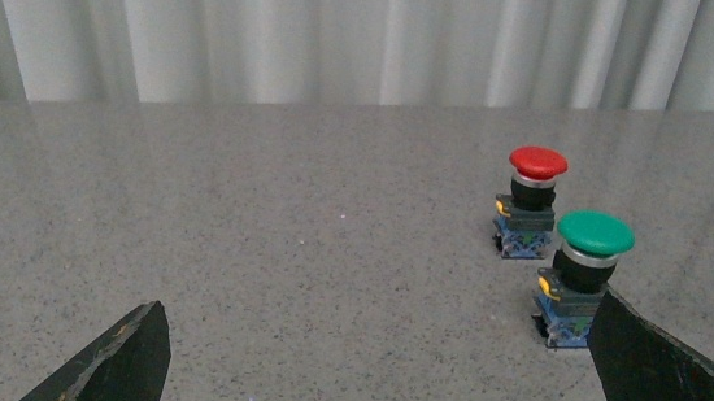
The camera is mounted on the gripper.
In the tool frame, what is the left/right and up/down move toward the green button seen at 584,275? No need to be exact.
In the gripper frame, pointing the fingers straight at the green button seen at 584,275 calls for a shift of 13 cm right and 10 cm down.
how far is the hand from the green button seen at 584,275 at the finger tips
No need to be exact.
The fingertips are 22 cm from the green button seen at 584,275.
